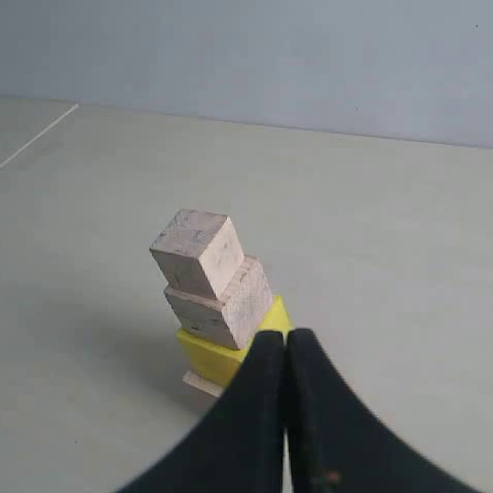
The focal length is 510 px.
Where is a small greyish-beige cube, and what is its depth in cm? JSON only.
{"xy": [196, 252], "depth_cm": 31.0}
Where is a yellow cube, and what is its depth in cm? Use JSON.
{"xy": [215, 362], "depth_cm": 37.8}
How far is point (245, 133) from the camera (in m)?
0.820
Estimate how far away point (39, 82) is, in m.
1.032
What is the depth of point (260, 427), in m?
0.077
